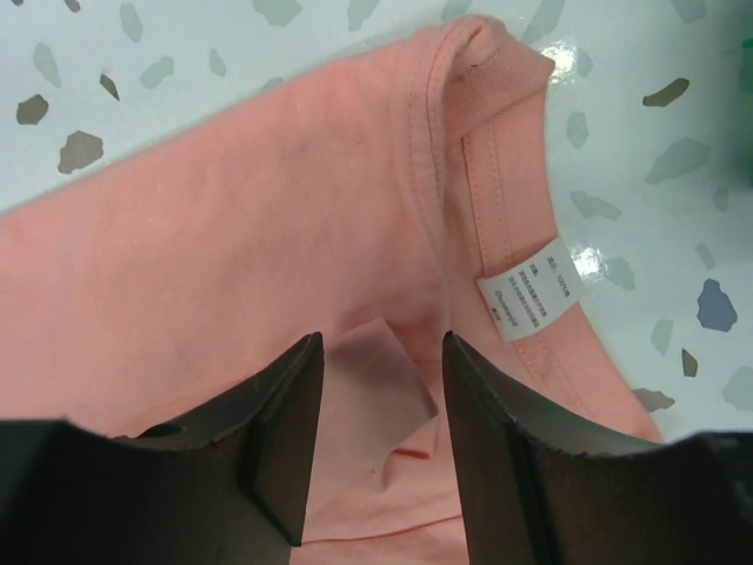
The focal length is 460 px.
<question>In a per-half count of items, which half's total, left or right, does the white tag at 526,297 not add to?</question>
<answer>left</answer>
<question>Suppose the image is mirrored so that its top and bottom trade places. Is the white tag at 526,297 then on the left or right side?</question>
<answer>right</answer>
